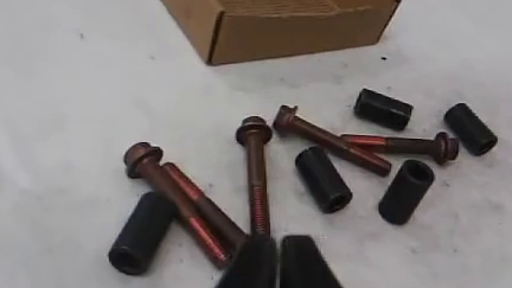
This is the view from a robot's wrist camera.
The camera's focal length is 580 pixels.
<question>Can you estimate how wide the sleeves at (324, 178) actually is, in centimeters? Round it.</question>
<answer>Around 2 centimeters</answer>
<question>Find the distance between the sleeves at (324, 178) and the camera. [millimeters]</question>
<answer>Around 297 millimeters</answer>
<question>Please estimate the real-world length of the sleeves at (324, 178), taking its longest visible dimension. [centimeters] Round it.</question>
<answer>Around 4 centimeters</answer>
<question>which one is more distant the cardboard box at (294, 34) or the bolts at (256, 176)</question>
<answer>The cardboard box</answer>
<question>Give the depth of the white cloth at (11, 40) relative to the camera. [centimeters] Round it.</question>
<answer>Around 33 centimeters</answer>
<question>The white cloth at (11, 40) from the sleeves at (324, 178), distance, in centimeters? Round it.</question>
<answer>Around 19 centimeters</answer>
